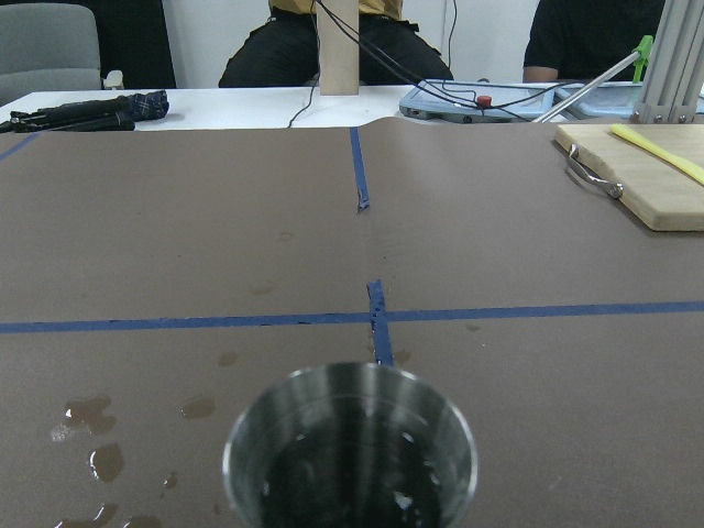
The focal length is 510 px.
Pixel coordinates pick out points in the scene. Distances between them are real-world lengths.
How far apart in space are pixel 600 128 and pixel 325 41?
75.6 cm

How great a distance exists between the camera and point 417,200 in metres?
0.470

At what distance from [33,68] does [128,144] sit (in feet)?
6.174

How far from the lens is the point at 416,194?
1.579 ft

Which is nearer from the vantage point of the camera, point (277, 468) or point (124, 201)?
point (277, 468)

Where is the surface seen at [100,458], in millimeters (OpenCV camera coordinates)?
(-116, 88, 235)

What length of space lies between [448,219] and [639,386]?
209mm

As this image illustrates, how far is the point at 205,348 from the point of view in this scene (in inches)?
11.80

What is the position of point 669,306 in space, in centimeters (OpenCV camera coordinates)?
(20.4, 2.5, 32.9)

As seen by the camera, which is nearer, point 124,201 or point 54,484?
point 54,484

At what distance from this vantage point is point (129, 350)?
29.8 centimetres

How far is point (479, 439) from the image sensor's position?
243 millimetres

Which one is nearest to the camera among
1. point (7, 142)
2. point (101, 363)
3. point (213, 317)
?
point (101, 363)

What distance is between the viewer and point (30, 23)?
1.985 m

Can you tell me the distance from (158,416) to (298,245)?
0.589 feet

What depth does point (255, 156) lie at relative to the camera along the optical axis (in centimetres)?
57.2

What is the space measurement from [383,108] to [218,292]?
0.864 m

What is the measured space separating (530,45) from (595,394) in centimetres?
147.1

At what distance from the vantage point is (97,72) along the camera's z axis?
2.111 metres

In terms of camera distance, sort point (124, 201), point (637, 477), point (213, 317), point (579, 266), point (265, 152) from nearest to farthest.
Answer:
point (637, 477), point (213, 317), point (579, 266), point (124, 201), point (265, 152)

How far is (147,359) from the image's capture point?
0.292 m

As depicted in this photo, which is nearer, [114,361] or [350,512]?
[350,512]

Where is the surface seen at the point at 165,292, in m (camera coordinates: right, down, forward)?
(-0.128, 0.017, 0.350)
